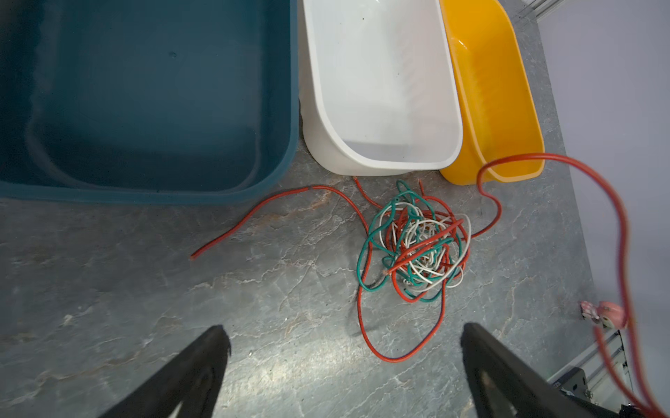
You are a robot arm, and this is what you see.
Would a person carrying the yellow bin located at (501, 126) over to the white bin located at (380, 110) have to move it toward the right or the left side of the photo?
left
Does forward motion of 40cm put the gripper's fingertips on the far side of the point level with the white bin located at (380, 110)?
yes
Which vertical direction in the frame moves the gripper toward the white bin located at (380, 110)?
up
